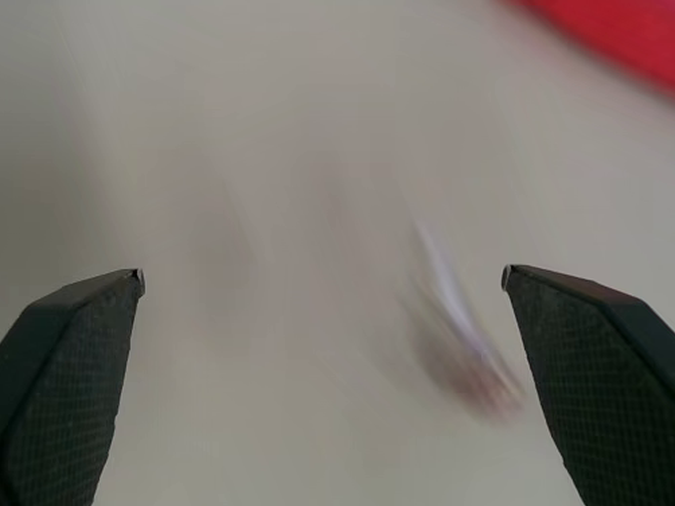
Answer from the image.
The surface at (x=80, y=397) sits 7.0 centimetres from the camera.
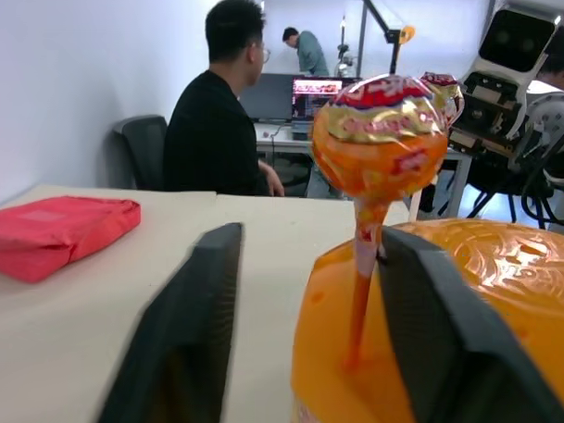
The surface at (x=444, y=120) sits 8.7 centimetres from the camera.
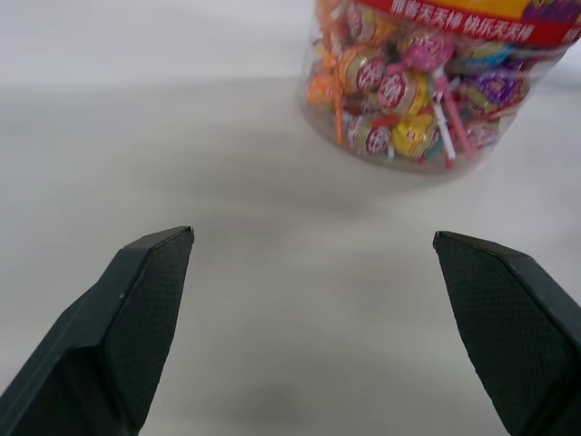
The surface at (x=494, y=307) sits 7.4 centimetres from the camera.
